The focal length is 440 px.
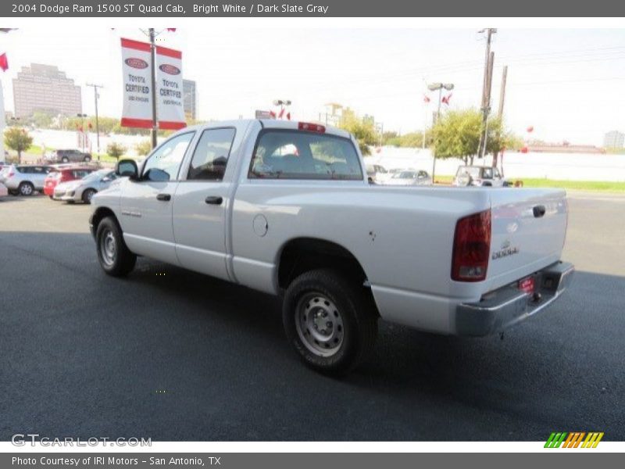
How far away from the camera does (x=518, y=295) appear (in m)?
3.00

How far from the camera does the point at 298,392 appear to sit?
3.27m

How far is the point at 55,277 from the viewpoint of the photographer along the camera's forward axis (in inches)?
247

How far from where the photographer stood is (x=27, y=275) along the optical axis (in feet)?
20.8

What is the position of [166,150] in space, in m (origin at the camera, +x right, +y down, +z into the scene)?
(-1.72, -0.99, 5.25)

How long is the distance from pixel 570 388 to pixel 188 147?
420 cm

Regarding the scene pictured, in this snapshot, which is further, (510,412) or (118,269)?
(118,269)

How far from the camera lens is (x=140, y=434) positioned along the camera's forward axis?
274 cm

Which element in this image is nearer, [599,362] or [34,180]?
[599,362]

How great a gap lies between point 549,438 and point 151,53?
15852 millimetres

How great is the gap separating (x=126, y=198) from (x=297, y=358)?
10.3 feet

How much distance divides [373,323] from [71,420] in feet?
7.00

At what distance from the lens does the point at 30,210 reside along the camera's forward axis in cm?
1457

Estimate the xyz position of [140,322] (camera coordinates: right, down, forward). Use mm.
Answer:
(-1779, 908, 4594)

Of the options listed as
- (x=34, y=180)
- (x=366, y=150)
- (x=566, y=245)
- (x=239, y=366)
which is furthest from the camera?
(x=366, y=150)

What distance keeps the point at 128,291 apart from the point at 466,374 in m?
4.13

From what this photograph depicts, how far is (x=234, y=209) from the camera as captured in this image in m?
4.01

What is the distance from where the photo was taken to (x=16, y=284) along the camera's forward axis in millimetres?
5891

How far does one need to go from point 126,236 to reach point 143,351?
85.5 inches

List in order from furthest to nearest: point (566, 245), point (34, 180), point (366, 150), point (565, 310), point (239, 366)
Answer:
1. point (366, 150)
2. point (34, 180)
3. point (566, 245)
4. point (565, 310)
5. point (239, 366)

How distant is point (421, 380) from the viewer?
3510mm

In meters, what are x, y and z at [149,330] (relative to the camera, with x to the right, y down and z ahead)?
(-1.61, 0.95, 4.39)

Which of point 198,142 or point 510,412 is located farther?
point 198,142
